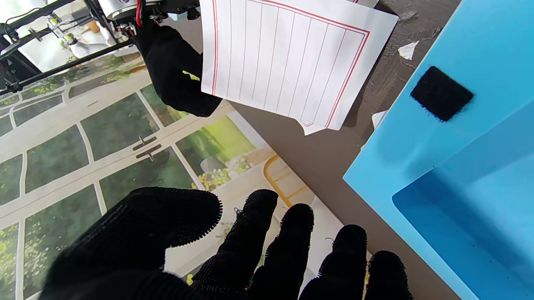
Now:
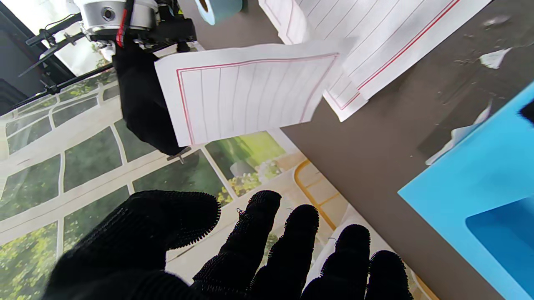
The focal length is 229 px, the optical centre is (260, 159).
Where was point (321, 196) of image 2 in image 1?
[289, 189]
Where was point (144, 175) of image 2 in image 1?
[111, 173]
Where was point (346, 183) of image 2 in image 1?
[311, 176]
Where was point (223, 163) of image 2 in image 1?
[194, 160]
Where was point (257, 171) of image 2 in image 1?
[227, 166]
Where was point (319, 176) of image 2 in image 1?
[287, 170]
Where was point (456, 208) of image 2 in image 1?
[384, 187]
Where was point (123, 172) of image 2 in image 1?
[89, 171]
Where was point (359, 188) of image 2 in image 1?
[322, 179]
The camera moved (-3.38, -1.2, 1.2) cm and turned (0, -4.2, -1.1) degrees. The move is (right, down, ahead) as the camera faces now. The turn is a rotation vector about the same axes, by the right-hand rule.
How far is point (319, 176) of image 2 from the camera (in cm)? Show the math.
Match in image 1: (287, 170)
Lens distortion: small
Without the rotation = (287, 170) rotated by (0, 4.2, 1.1) degrees = (304, 171)
Disparity in x = 304 - 319 = -15 px
Pixels from centre = 304 - 260 = 44 px
Depth = (focal length · move right - pixels from centre · move ahead) / disparity = (229 · (-3.38) - 44 · 1.2) / (-15) = (-774.02 - 52.8) / (-15) = -826.82 / (-15) = 55.1 cm
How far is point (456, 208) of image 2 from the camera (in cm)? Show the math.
Match in image 1: (384, 187)
Lens distortion: small
Without the rotation = (384, 187) rotated by (0, 4.2, 1.1) degrees = (406, 191)
Disparity in x = 406 - 456 = -50 px
Pixels from centre = 406 - 260 = 146 px
Depth = (focal length · move right - pixels from centre · move ahead) / disparity = (229 · (-3.38) - 146 · 1.2) / (-50) = (-774.02 - 175.2) / (-50) = -949.22 / (-50) = 19.0 cm
